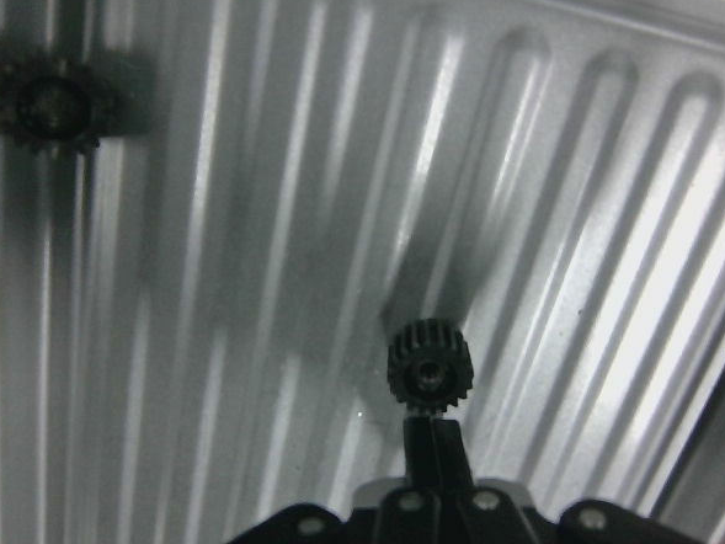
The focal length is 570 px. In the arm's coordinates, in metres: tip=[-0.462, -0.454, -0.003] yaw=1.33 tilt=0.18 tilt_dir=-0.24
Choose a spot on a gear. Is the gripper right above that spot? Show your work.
Gear: pixel (427, 371)
Going straight down, the gripper lands at: (430, 447)
Gap right in the image ≈ -0.002 m
Gap up in the image ≈ 0.029 m
Image right, in the arm's axes = (cos(yaw), sin(yaw)) = (cos(1.33), sin(1.33)) = (0.238, 0.971)
Image up, in the arm's axes = (-sin(yaw), cos(yaw)) = (-0.971, 0.238)
Move = gap right * image right + gap up * image up = -0.002 * (0.238, 0.971) + 0.029 * (-0.971, 0.238) = (-0.029, 0.005) m
New position = tip + move = (-0.462, -0.454) + (-0.029, 0.005) = (-0.491, -0.449) m
Distance to move = sqrt((-0.029)^2 + 0.005^2) = 0.029 m
Lined up (within 0.02 m)? 0.029 >= 0.02, so no
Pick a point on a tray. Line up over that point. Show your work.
Tray: pixel (585, 198)
Going straight down, the gripper lands at: (430, 447)
Gap right in the image ≈ 0.037 m
Gap up in the image ≈ 0.073 m
Image right, in the arm's axes = (cos(yaw), sin(yaw)) = (cos(1.33), sin(1.33)) = (0.238, 0.971)
Image up, in the arm's axes = (-sin(yaw), cos(yaw)) = (-0.971, 0.238)
Move = gap right * image right + gap up * image up = 0.037 * (0.238, 0.971) + 0.073 * (-0.971, 0.238) = (-0.062, 0.053) m
New position = tip + move = (-0.462, -0.454) + (-0.062, 0.053) = (-0.524, -0.401) m
Distance to move = sqrt((-0.062)^2 + 0.053^2) = 0.082 m
Already lined up (within 0.02 m)? 0.082 >= 0.02, so no
